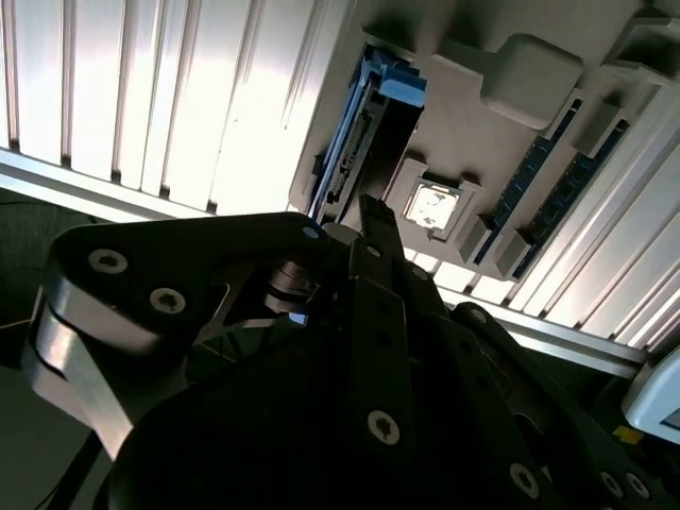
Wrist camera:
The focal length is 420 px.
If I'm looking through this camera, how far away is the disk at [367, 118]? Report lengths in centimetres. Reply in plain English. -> Its depth is about 16.1 cm.
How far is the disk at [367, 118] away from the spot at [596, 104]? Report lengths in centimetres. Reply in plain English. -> They're about 22.2 cm apart.
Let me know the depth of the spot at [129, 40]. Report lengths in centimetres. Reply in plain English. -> Around 28.9 cm.
